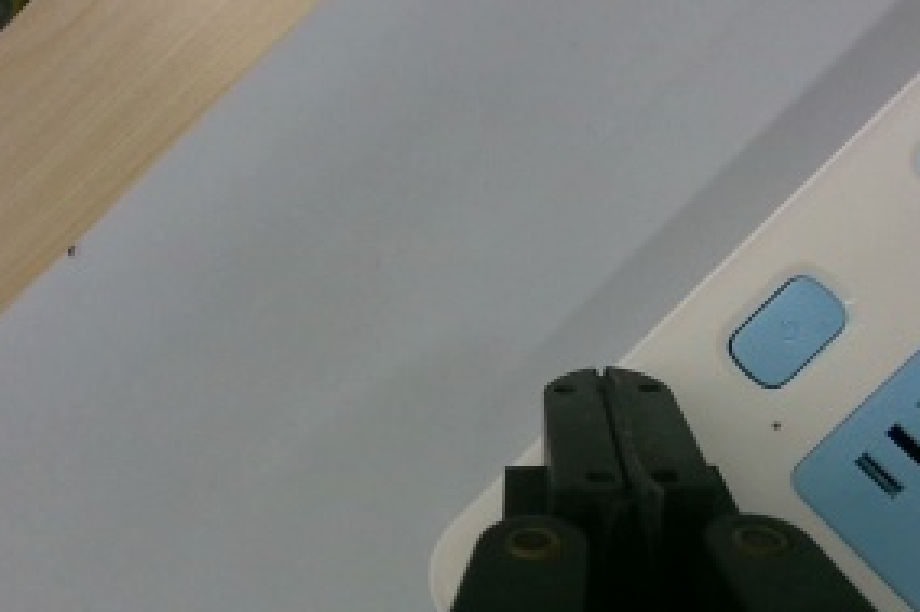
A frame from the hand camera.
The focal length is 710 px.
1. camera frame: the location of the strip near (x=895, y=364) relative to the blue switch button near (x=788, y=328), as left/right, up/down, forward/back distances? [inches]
right: 0.6 inches, down: 0.2 inches, back: 0.2 inches
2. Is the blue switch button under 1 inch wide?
yes
